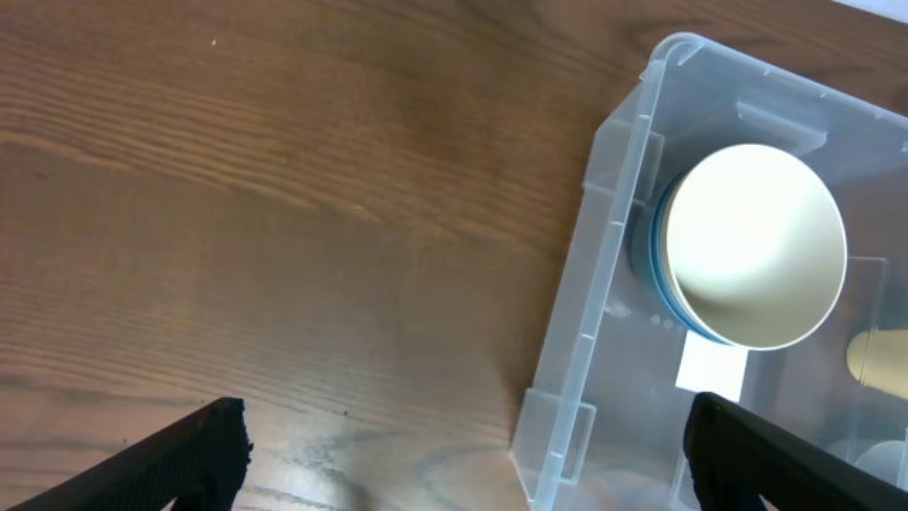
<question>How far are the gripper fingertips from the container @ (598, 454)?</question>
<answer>approx. 16.2 inches</answer>
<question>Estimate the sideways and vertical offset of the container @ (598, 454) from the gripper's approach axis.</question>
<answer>right: 5.5 inches and down: 11.8 inches</answer>
